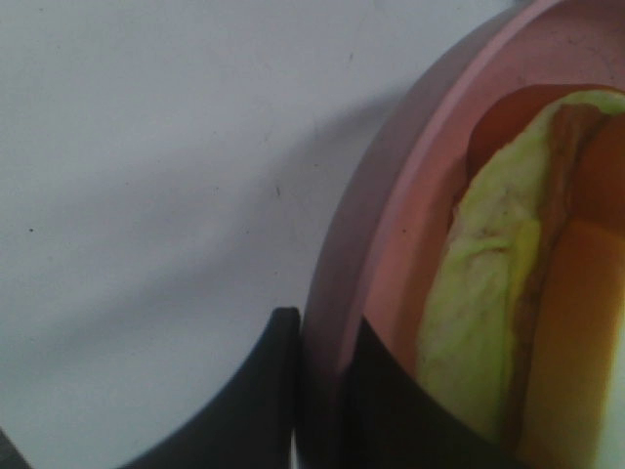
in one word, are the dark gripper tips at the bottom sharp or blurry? blurry
The surface at (272,338) is how far from the sandwich located at (498,323), in cm? Leave out the unit. 6.0
How far do you reckon the surface at (363,215) is from the surface at (393,257), in cm? Leave out the unit. 3.6
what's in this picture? a close-up of a pink dish holding what looks like a sandwich or burger with green leafy and orange layers, on a pale surface with dark gripper tips in front.
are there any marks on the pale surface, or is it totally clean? it has small dark specks scattered on it.
which of the sandwich located at (498,323) and the surface at (272,338) does the camera see from farther away sandwich located at (498,323)
